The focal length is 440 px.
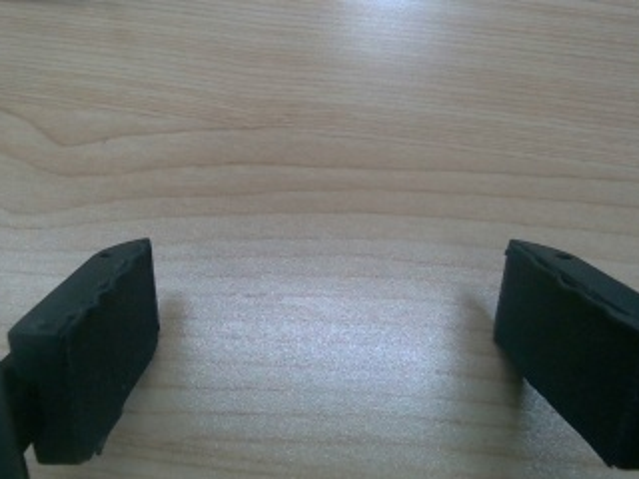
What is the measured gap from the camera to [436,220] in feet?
0.408

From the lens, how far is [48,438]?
0.062 meters

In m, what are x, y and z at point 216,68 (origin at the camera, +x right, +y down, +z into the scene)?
(-0.035, -0.058, 0.145)

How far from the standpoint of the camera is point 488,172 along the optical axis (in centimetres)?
13.3

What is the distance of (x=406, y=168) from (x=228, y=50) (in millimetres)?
75

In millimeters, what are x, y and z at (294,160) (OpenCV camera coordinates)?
(-8, -24, 130)

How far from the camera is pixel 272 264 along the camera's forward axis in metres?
0.114

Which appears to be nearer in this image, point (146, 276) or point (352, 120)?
point (146, 276)

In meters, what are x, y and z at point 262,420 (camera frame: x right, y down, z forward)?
(-0.013, 0.041, 0.097)

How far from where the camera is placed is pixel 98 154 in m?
0.126

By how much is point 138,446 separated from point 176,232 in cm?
5.3

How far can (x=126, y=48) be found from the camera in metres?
0.147

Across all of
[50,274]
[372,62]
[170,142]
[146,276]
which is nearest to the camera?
[146,276]

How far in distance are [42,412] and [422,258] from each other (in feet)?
0.300

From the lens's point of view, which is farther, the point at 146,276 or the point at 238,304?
the point at 238,304

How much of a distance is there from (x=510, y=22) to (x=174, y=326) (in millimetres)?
160

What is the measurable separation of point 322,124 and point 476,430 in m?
0.094

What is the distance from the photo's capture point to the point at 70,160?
0.408 ft

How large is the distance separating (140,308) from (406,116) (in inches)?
3.98

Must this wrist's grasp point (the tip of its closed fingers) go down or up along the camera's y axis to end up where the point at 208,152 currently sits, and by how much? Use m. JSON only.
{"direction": "up", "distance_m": 0.033}

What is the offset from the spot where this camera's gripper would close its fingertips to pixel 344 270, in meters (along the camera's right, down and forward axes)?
(0.006, 0.002, 0.002)

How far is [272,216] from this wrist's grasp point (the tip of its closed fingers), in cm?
2.1

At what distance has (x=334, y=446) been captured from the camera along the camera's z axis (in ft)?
0.313

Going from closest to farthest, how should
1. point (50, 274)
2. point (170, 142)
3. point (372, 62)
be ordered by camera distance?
point (50, 274)
point (170, 142)
point (372, 62)

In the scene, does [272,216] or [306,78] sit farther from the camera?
[306,78]

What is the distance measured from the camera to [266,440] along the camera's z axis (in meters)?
0.095

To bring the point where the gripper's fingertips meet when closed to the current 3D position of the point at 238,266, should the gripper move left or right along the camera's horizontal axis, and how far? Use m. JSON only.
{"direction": "left", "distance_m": 0.022}
